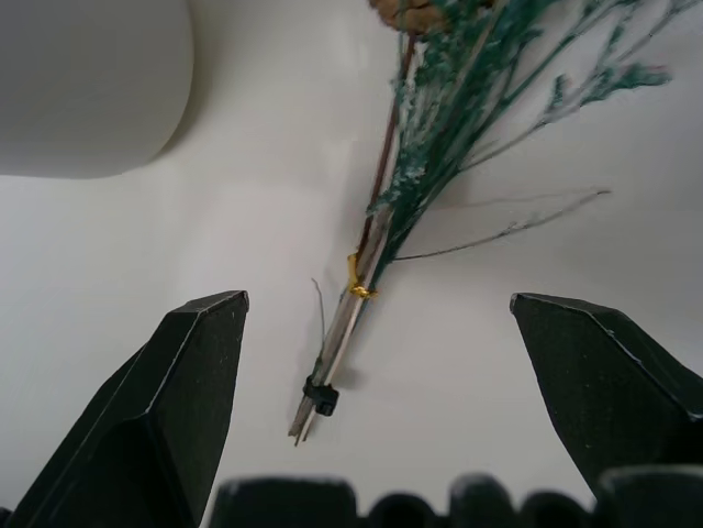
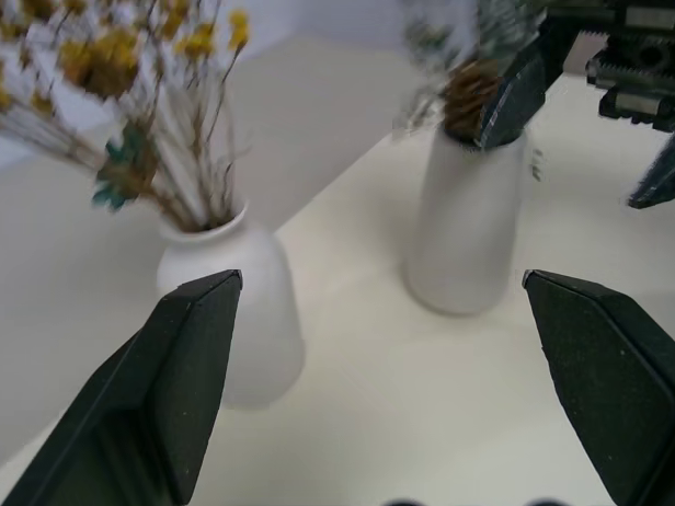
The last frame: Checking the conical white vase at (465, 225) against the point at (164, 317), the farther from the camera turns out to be the conical white vase at (465, 225).
